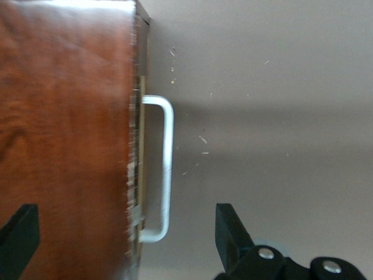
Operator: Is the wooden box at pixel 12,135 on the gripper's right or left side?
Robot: left
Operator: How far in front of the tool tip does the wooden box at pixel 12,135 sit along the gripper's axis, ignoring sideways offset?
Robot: 104 millimetres
